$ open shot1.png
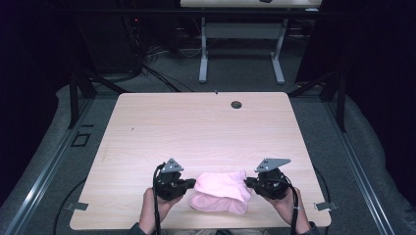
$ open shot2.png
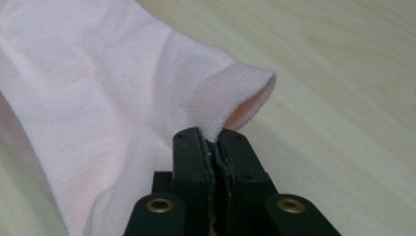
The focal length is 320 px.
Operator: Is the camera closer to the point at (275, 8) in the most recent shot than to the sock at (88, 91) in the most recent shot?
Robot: no
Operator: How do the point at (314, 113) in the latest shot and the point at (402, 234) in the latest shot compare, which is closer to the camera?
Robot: point at (402, 234) in the latest shot
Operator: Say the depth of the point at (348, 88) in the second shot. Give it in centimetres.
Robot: 21.6
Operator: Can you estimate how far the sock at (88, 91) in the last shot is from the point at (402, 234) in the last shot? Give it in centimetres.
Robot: 17.4
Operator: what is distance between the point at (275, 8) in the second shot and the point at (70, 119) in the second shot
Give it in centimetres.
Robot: 18.4
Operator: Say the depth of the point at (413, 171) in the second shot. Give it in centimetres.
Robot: 19.2
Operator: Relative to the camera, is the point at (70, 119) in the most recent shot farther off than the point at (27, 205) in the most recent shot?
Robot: no
